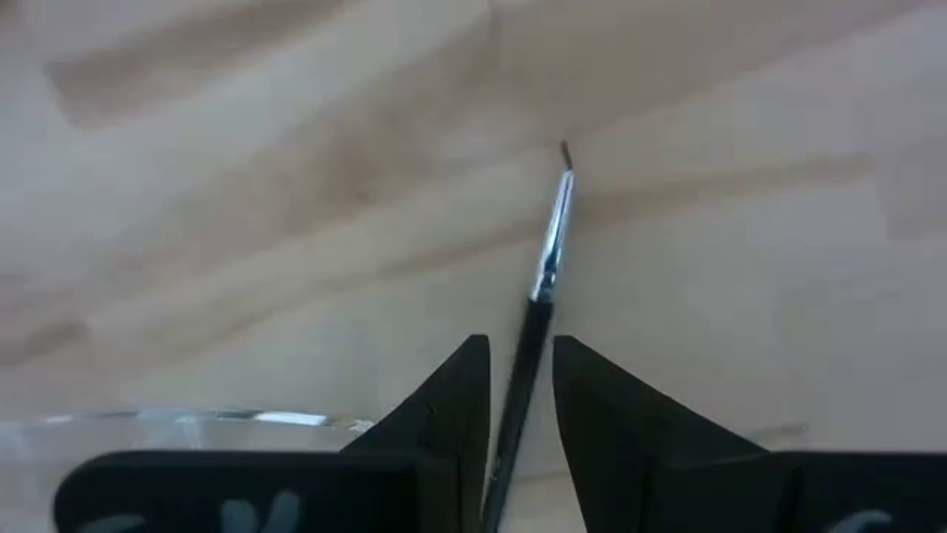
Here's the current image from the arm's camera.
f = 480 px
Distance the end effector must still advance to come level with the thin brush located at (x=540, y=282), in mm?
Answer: 11 mm.
